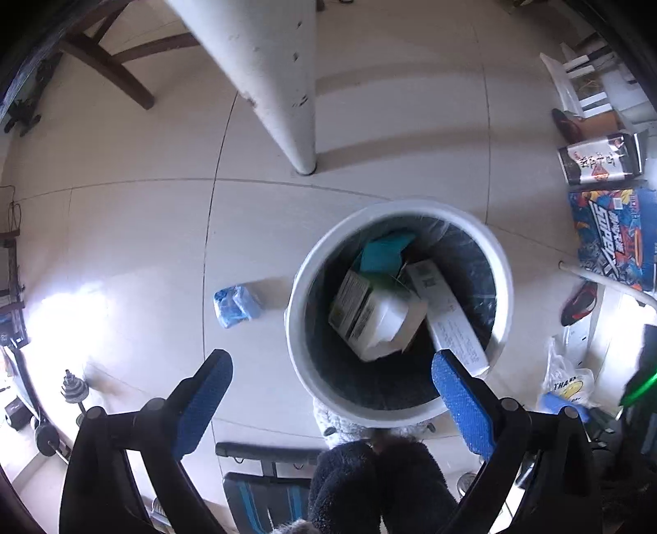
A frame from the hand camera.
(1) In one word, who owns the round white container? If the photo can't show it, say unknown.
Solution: Unknown
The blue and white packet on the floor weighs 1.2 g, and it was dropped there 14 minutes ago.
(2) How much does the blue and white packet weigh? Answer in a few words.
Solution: 1.2 g
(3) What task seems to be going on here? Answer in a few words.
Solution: Picking up litter for the bin
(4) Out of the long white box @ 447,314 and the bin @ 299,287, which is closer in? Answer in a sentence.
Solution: The nearer to the camera, of the long white box @ 447,314 and the bin @ 299,287, is the bin.
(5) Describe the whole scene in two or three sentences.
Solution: A round white bin with a dark liner stands on a pale tiled floor, with boxes and other discarded items inside it. A small blue and white packet lies on the floor to its left, and two dark gripper fingers with blue pads reach in from the bottom. Someone's legs in dark trousers are visible below the bin, and colourful packages are stacked along the right side.
